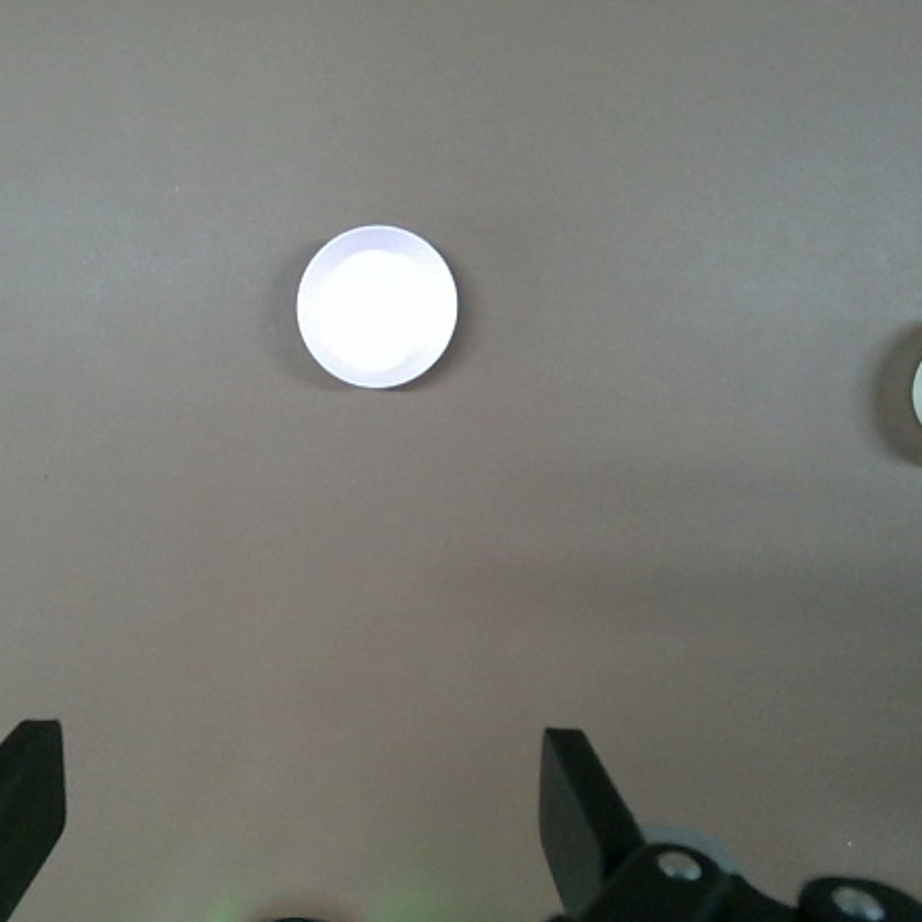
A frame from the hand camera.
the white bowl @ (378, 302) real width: 122 millimeters
